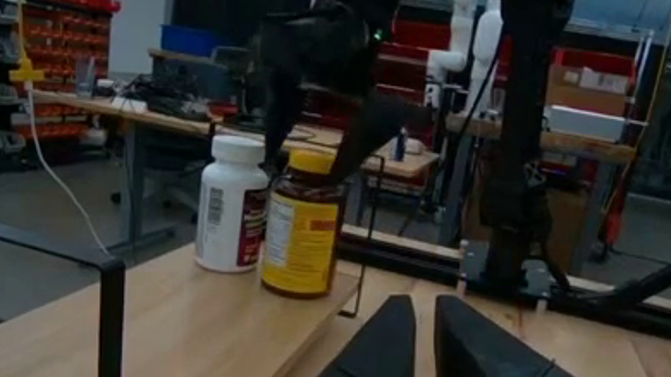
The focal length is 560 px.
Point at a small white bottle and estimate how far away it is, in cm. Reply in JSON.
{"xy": [233, 179], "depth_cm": 53.0}
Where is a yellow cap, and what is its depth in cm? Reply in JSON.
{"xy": [313, 162], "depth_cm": 50.4}
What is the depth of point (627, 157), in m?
2.391
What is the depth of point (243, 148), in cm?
53.2
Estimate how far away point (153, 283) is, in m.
0.507
